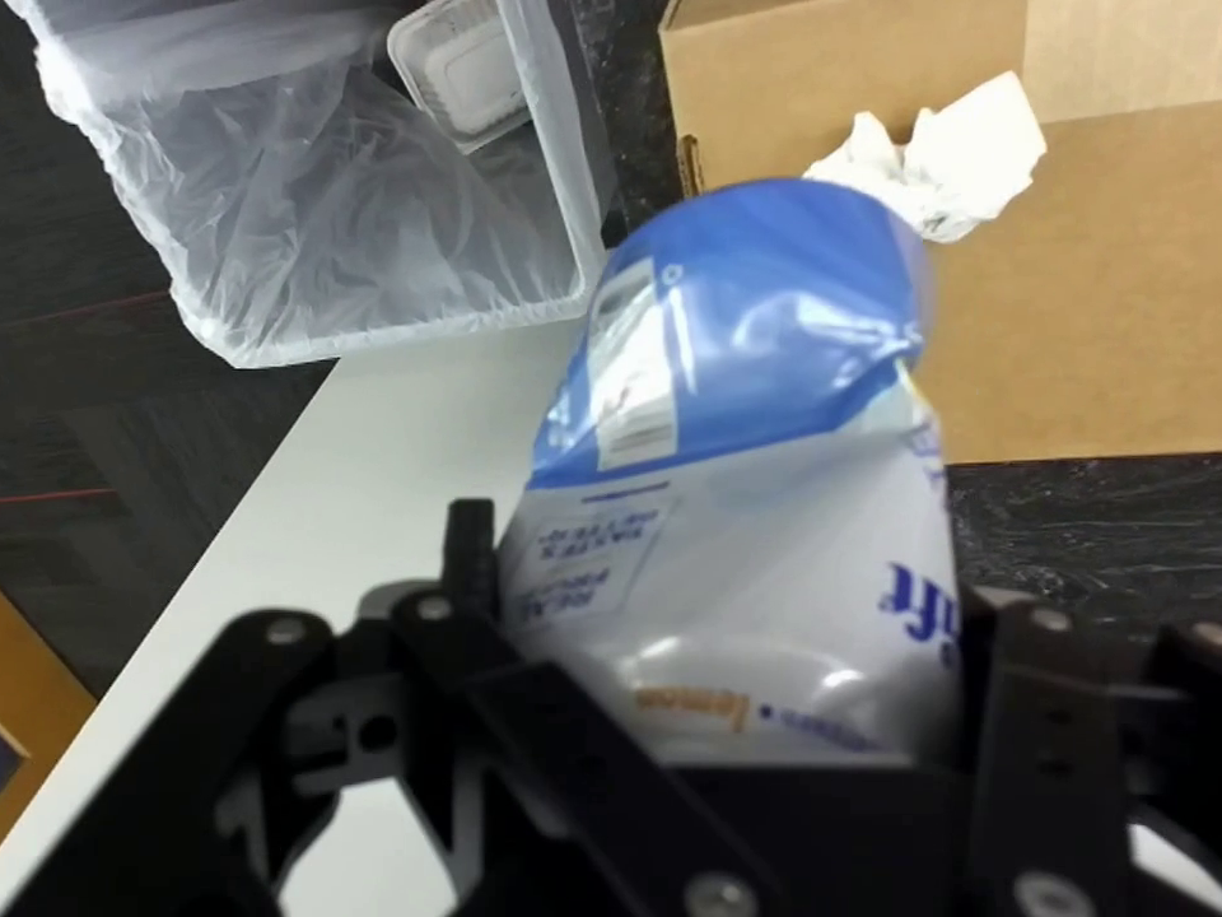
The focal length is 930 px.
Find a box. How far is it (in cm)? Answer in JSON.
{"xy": [1115, 335], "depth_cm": 36.8}
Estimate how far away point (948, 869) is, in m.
0.083
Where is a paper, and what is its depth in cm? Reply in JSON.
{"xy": [946, 180], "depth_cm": 32.1}
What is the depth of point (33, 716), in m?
2.827
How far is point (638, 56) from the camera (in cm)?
42.8
